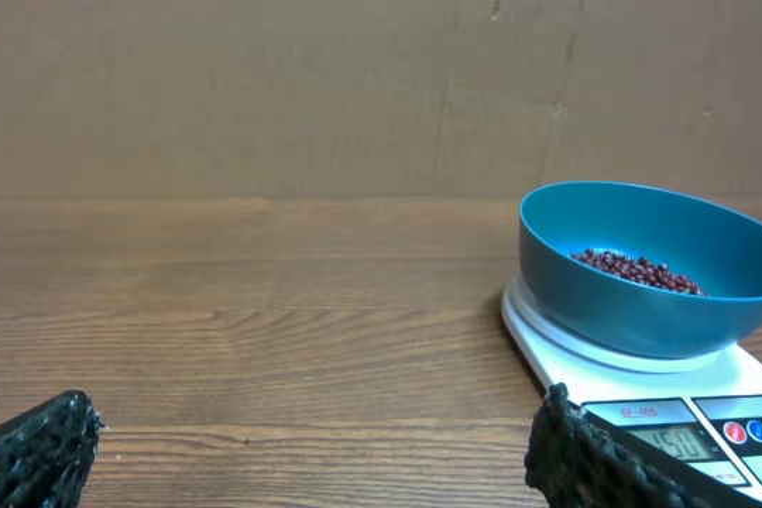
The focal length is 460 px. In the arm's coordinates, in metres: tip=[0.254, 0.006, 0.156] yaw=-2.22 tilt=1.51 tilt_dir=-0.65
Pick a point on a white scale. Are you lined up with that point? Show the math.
White scale: pixel (690, 402)
Spot straight below the gripper: below the image
Error right in the image ≈ 0.235 m
Error up in the image ≈ 0.137 m
Image right, in the arm's axes = (cos(yaw), sin(yaw)) = (cos(-2.22), sin(-2.22)) = (-0.605, -0.797)
Image up, in the arm's axes = (-sin(yaw), cos(yaw)) = (0.797, -0.605)
Move = error right × image right + error up × image up = 0.235 × (-0.605, -0.797) + 0.137 × (0.797, -0.605) = (-0.033, -0.270) m
Target = tip + move = (0.254, 0.006) + (-0.033, -0.270) = (0.221, -0.264) m
Length of the move = √((-0.033)² + (-0.270)²) = 0.272 m
Lined up (within 0.02 m)? 0.272 ≥ 0.02, so no
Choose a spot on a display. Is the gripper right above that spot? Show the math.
Display: pixel (678, 439)
Spot straight below the gripper: below the image
Error right in the image ≈ 0.213 m
Error up in the image ≈ 0.113 m
Image right, in the arm's axes = (cos(yaw), sin(yaw)) = (cos(-2.22), sin(-2.22)) = (-0.605, -0.797)
Image up, in the arm's axes = (-sin(yaw), cos(yaw)) = (0.797, -0.605)
Move = error right × image right + error up × image up = 0.213 × (-0.605, -0.797) + 0.113 × (0.797, -0.605) = (-0.039, -0.238) m
Target = tip + move = (0.254, 0.006) + (-0.039, -0.238) = (0.215, -0.232) m
Length of the move = √((-0.039)² + (-0.238)²) = 0.241 m
Lined up (within 0.02 m)? 0.241 ≥ 0.02, so no
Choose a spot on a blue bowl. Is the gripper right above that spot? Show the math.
Blue bowl: pixel (652, 223)
Spot straight below the gripper: below the image
Error right in the image ≈ 0.275 m
Error up in the image ≈ 0.274 m
Image right, in the arm's axes = (cos(yaw), sin(yaw)) = (cos(-2.22), sin(-2.22)) = (-0.605, -0.797)
Image up, in the arm's axes = (-sin(yaw), cos(yaw)) = (0.797, -0.605)
Move = error right × image right + error up × image up = 0.275 × (-0.605, -0.797) + 0.274 × (0.797, -0.605) = (0.052, -0.385) m
Target = tip + move = (0.254, 0.006) + (0.052, -0.385) = (0.306, -0.379) m
Length of the move = √(0.052² + (-0.385)²) = 0.388 m
Lined up (within 0.02 m)? 0.388 ≥ 0.02, so no
